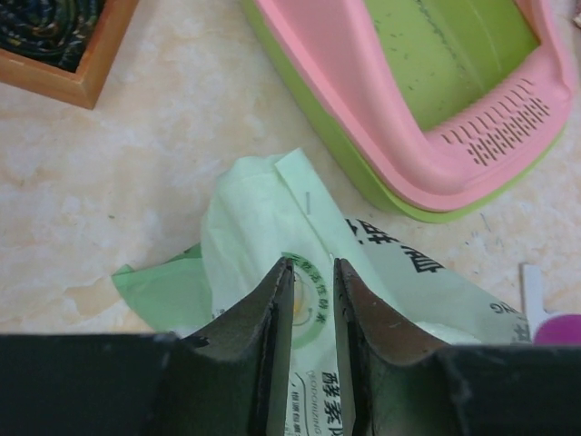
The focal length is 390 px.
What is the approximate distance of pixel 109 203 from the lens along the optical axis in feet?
1.134

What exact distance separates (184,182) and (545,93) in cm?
36.4

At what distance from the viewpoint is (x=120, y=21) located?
1.162 feet

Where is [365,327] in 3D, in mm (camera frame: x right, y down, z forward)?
(17, 24, 86)

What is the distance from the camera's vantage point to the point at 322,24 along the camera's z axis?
300 mm

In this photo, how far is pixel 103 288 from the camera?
33.2cm

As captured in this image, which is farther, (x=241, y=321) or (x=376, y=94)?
(x=376, y=94)

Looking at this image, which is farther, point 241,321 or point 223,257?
point 223,257

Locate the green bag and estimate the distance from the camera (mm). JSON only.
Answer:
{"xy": [259, 209], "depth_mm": 195}

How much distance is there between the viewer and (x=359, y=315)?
0.308 feet

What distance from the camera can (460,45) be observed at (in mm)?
478

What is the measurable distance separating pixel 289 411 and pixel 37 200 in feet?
0.888

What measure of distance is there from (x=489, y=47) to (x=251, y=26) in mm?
285

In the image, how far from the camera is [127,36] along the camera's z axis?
1.244 feet

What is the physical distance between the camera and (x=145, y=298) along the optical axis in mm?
311

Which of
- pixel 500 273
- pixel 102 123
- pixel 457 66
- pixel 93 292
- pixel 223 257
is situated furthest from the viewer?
pixel 457 66

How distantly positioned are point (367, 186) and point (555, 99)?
0.708ft

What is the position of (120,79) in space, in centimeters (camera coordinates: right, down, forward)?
(-15.6, -12.8, 36.9)
